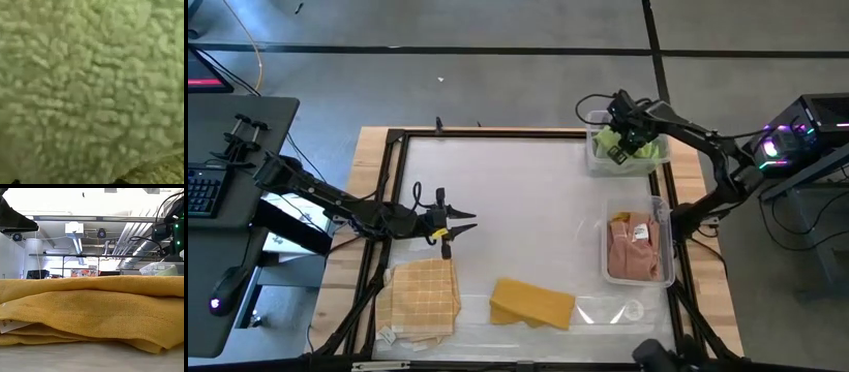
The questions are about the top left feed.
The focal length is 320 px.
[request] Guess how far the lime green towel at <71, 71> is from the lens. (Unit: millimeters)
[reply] 79 mm
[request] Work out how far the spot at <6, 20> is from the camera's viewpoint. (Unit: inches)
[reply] 3.2 in
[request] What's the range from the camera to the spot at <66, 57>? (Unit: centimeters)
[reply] 8.0 cm
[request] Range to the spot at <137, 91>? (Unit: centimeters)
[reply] 8.2 cm
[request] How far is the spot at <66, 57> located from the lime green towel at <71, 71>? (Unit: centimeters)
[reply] 0.4 cm
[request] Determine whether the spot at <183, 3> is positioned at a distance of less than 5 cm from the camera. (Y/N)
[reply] N
